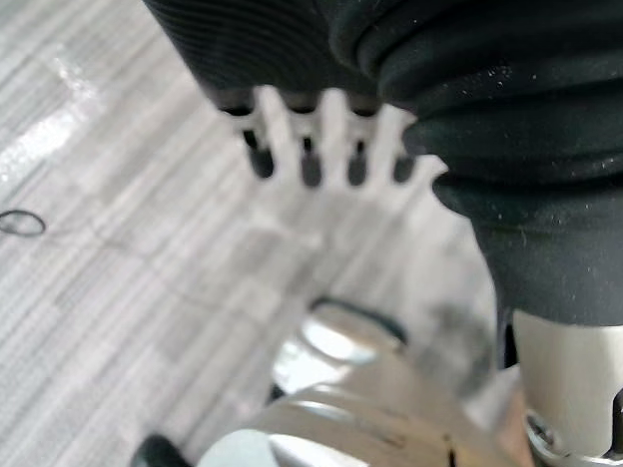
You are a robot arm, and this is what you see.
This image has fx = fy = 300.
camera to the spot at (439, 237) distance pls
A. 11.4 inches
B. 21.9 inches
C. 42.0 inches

B

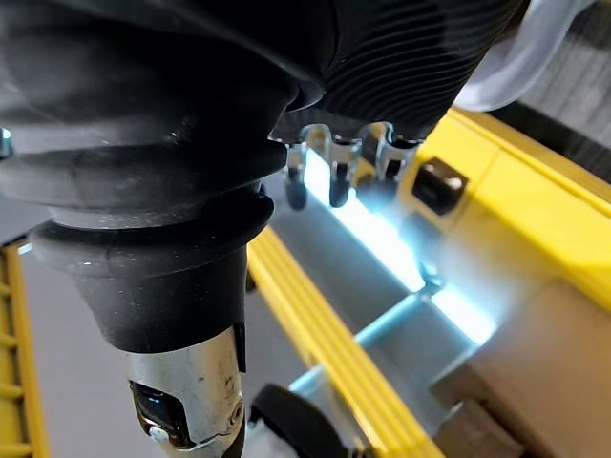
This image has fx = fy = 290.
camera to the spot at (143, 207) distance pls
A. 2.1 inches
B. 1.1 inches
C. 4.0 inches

A

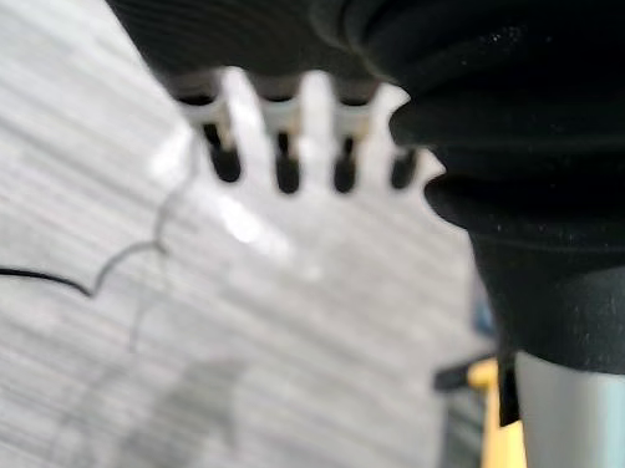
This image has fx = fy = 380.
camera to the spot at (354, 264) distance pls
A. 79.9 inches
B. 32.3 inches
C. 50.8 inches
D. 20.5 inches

B

